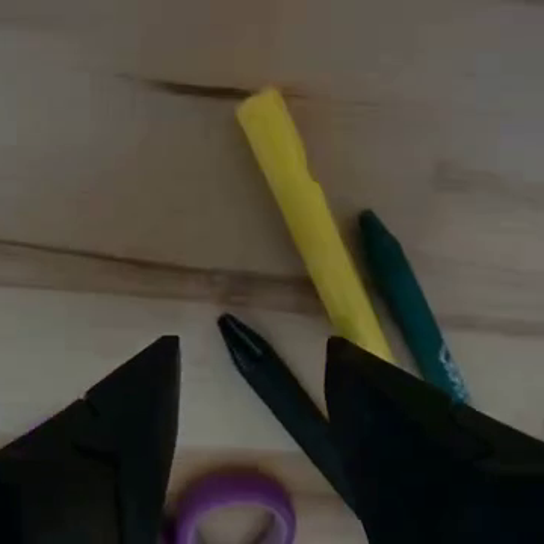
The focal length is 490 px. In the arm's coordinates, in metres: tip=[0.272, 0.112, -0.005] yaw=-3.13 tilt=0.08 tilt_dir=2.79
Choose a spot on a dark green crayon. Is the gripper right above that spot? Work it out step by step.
Dark green crayon: pixel (410, 302)
Spot straight below the gripper: (253, 344)
Gap right in the image: about 0.035 m
Gap up in the image: about 0.012 m
Image right, in the arm's axes = (cos(yaw), sin(yaw)) = (cos(-3.13), sin(-3.13)) = (-1.000, -0.012)
Image up, in the arm's axes = (-sin(yaw), cos(yaw)) = (0.012, -1.000)
Move = gap right * image right + gap up * image up = 0.035 * (-1.000, -0.012) + 0.012 * (0.012, -1.000) = (-0.035, -0.012) m
Goal = tip + move = (0.272, 0.112) + (-0.035, -0.012) = (0.237, 0.100) m
Length of the move = sqrt((-0.035)^2 + (-0.012)^2) = 0.037 m
Lined up (within 0.02 m)? 0.037 >= 0.02, so no
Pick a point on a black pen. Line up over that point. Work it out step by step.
Black pen: pixel (278, 396)
Spot straight below the gripper: (253, 344)
Gap right in the image: about 0.007 m
Gap up in the image: about -0.014 m
Image right, in the arm's axes = (cos(yaw), sin(yaw)) = (cos(-3.13), sin(-3.13)) = (-1.000, -0.012)
Image up, in the arm's axes = (-sin(yaw), cos(yaw)) = (0.012, -1.000)
Move = gap right * image right + gap up * image up = 0.007 * (-1.000, -0.012) + (-0.014) * (0.012, -1.000) = (-0.007, 0.014) m
Goal = tip + move = (0.272, 0.112) + (-0.007, 0.014) = (0.265, 0.126) m
Length of the move = sqrt((-0.007)^2 + 0.014^2) = 0.016 m
Lined up before the move (within 0.02 m)? 0.016 < 0.02, so yes
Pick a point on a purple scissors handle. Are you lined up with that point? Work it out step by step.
Purple scissors handle: pixel (238, 506)
Spot straight below the gripper: (253, 344)
Gap right in the image: about -0.003 m
Gap up in the image: about -0.058 m
Image right, in the arm's axes = (cos(yaw), sin(yaw)) = (cos(-3.13), sin(-3.13)) = (-1.000, -0.012)
Image up, in the arm's axes = (-sin(yaw), cos(yaw)) = (0.012, -1.000)
Move = gap right * image right + gap up * image up = -0.003 * (-1.000, -0.012) + (-0.058) * (0.012, -1.000) = (0.002, 0.058) m
Goal = tip + move = (0.272, 0.112) + (0.002, 0.058) = (0.274, 0.170) m
Length of the move = sqrt(0.002^2 + 0.058^2) = 0.058 m
Lined up (within 0.02 m)? 0.058 >= 0.02, so no
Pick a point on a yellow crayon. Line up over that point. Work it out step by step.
Yellow crayon: pixel (313, 227)
Spot straight below the gripper: (253, 344)
Gap right in the image: about 0.010 m
Gap up in the image: about 0.030 m
Image right, in the arm's axes = (cos(yaw), sin(yaw)) = (cos(-3.13), sin(-3.13)) = (-1.000, -0.012)
Image up, in the arm's axes = (-sin(yaw), cos(yaw)) = (0.012, -1.000)
Move = gap right * image right + gap up * image up = 0.010 * (-1.000, -0.012) + 0.030 * (0.012, -1.000) = (-0.010, -0.030) m
Goal = tip + move = (0.272, 0.112) + (-0.010, -0.030) = (0.262, 0.082) m
Length of the move = sqrt((-0.010)^2 + (-0.030)^2) = 0.032 m
Lined up before the move (within 0.02 m)? 0.032 >= 0.02, so no
